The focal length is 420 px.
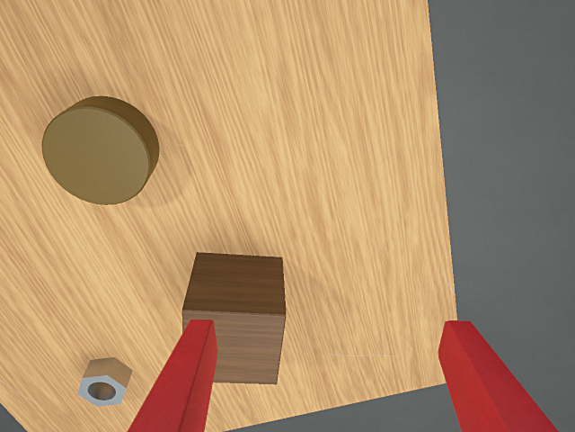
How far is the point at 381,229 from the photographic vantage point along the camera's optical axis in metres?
0.274

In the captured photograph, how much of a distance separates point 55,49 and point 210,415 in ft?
0.971

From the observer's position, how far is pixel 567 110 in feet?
0.792

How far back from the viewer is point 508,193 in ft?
0.873

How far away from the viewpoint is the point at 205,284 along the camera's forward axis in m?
0.247

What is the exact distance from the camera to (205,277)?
0.253m

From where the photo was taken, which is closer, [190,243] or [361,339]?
[190,243]

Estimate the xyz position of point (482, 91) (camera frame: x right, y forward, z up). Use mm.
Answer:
(109, 234, 69)

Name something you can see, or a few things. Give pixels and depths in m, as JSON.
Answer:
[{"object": "block", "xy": [240, 313], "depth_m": 0.229}, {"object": "cylinder", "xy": [101, 150], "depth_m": 0.215}, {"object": "nut", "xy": [104, 373], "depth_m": 0.304}]

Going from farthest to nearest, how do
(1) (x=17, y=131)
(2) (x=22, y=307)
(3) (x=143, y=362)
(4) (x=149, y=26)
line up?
(3) (x=143, y=362)
(2) (x=22, y=307)
(1) (x=17, y=131)
(4) (x=149, y=26)

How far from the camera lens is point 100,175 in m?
0.222

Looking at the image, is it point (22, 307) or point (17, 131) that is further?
point (22, 307)

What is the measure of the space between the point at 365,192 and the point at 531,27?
122 millimetres

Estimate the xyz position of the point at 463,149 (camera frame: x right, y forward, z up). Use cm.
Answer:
(10.5, 25.0, 3.9)

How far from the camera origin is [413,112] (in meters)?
0.237

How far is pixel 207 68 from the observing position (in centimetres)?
22.0

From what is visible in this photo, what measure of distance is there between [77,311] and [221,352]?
12.2 cm

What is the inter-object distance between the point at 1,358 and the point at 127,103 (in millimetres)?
228
